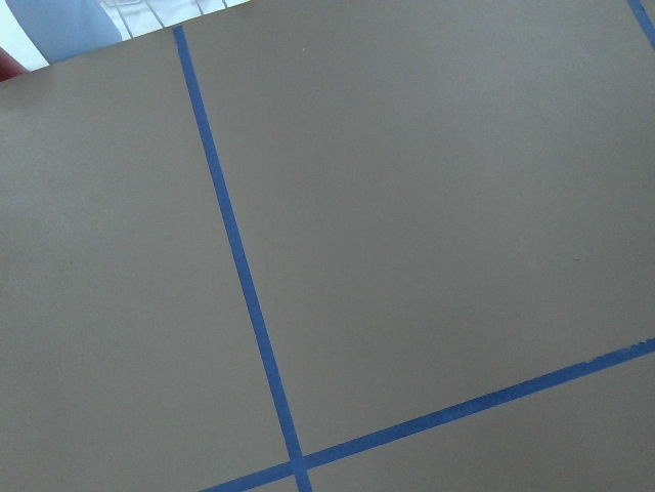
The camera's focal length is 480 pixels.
1. the point at (10,415) further than 0.5 m from cam
No.
2. At what distance from the camera does the point at (492,97) appear? Give it in metres.
0.413 m.
3. If I'm looking through this camera, how far away is the point at (323,255)? Give it in metres.
0.394 m.
4. depth from camera for the point at (625,394)
Give it in metres.
0.359 m.
5. How far does the camera sit from the point at (192,443)? Give it in metres.
0.370 m.
6. What's the distance to the point at (387,245) from the camera position? Give it in metres.
0.392 m.
7. How far are the point at (259,366) and the point at (625,394) from each other? Give it in metres.
0.281 m.
